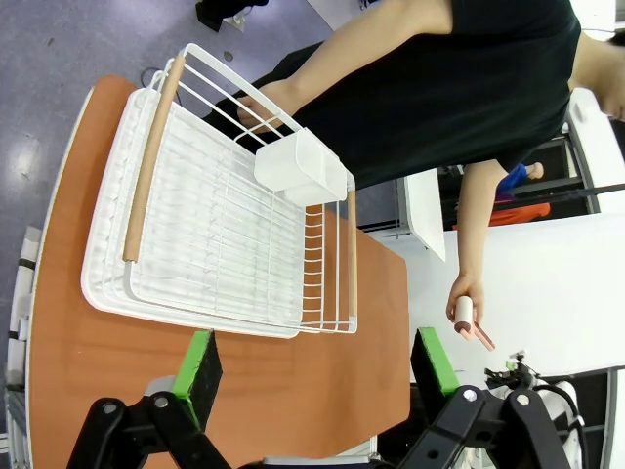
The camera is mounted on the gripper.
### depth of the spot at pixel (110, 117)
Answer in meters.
Maybe 0.396 m.

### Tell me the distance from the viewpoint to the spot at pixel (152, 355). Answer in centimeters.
Around 39.9 cm.

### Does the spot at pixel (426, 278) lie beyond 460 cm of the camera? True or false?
False.

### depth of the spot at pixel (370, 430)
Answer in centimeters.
It's roughly 85.2 cm from the lens.

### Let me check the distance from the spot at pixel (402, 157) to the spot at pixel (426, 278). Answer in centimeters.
138.9 cm

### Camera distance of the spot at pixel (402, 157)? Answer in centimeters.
72.8 cm.

